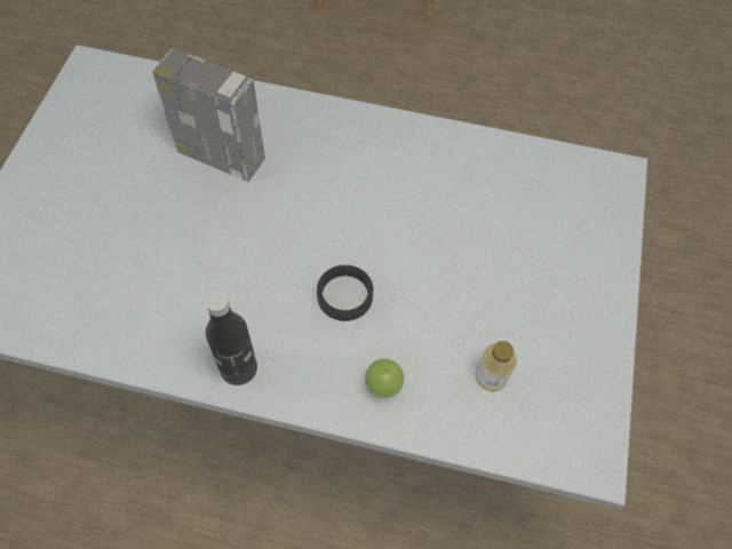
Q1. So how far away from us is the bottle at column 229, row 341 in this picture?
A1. about 3.4 ft

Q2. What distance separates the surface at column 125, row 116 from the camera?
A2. about 4.7 ft

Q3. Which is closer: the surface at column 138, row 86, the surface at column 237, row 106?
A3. the surface at column 237, row 106

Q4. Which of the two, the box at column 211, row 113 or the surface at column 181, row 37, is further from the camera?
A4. the surface at column 181, row 37

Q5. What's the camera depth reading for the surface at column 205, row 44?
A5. about 8.2 ft

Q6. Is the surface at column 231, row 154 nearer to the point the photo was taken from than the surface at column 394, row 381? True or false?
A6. false

